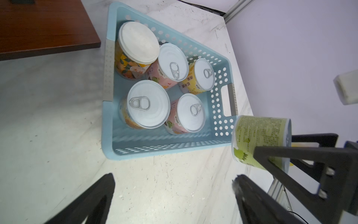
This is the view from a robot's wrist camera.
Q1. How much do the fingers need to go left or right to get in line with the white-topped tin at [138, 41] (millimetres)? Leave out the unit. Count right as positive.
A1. -59

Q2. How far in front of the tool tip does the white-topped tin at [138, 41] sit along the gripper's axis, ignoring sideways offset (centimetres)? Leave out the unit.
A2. 16.0

